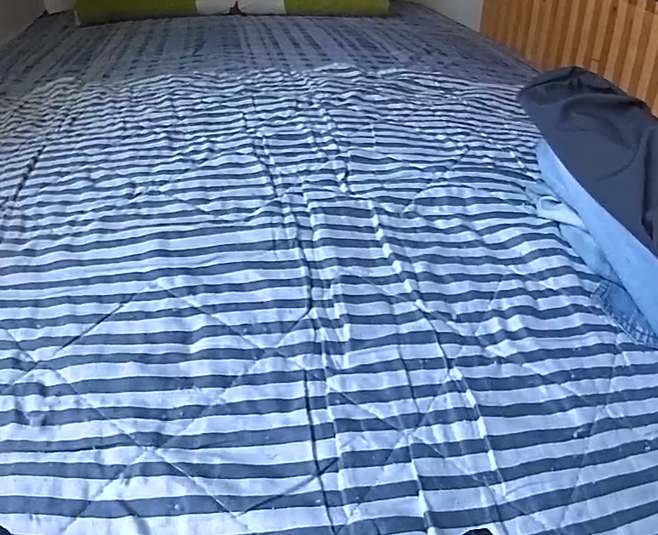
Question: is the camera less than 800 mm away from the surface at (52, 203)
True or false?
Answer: true

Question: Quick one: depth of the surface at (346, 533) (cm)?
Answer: 24.2 cm

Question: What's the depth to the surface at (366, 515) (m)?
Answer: 0.250 m

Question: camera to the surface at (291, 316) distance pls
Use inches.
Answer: 14.4 in

